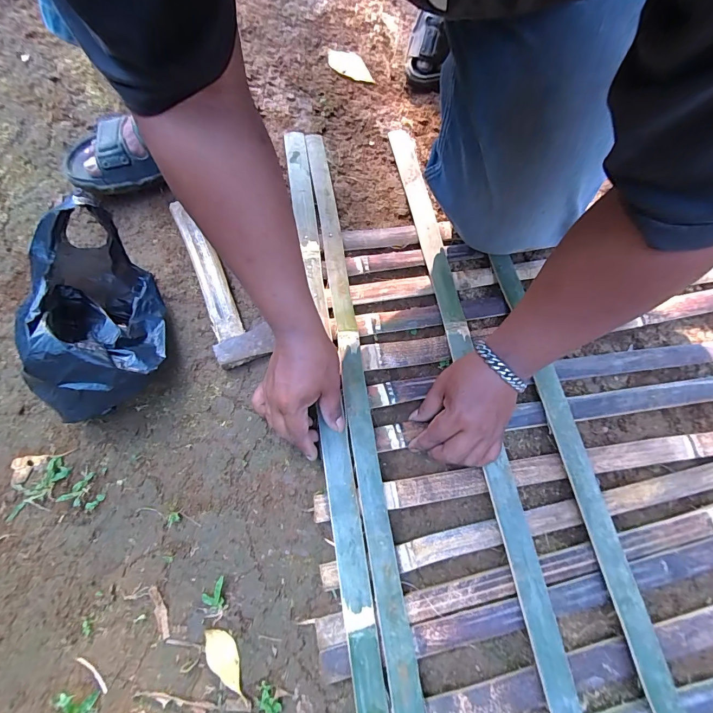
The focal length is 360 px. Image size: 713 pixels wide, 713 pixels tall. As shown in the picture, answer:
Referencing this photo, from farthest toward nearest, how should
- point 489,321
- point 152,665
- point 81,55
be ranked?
point 81,55 → point 489,321 → point 152,665

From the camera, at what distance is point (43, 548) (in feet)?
1.285

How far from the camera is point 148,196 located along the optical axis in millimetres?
538

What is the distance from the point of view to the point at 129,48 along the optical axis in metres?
0.202

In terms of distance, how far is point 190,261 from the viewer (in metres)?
0.512

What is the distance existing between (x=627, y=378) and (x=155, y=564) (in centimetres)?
61.2

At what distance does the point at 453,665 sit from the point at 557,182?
513 millimetres

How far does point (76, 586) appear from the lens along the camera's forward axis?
1.254 feet

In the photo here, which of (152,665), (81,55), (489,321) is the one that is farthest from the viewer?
(81,55)

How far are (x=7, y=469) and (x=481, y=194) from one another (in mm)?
648

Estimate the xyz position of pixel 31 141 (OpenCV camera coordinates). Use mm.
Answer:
(-523, -347, 556)

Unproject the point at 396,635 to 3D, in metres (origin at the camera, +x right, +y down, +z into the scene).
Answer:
(0.038, 0.270, 0.353)

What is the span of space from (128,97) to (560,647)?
0.601 meters

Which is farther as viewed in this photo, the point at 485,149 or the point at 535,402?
the point at 535,402

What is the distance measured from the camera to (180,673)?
36.0 cm

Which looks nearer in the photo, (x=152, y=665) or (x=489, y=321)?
(x=152, y=665)

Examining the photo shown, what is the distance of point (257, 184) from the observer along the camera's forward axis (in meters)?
0.296

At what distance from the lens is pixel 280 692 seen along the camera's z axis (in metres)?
0.360

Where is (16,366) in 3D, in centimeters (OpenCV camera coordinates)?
(-44.6, 1.2, 45.6)

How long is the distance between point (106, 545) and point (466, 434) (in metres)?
0.417

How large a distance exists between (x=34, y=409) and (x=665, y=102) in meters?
0.645

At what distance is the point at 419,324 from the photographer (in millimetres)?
488
